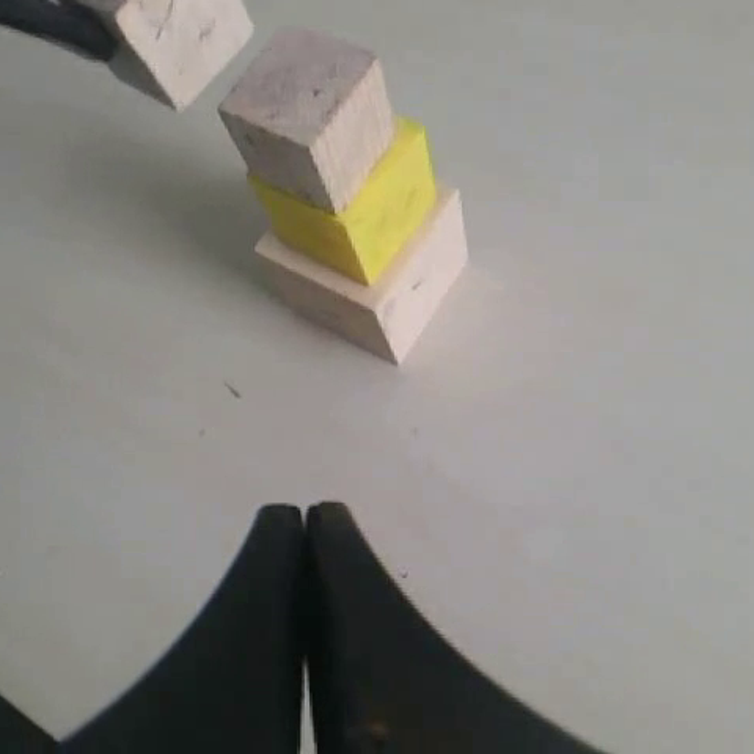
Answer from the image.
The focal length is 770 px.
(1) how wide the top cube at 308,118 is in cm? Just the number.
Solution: 6.7
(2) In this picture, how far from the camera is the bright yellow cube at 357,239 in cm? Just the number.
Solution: 35.4
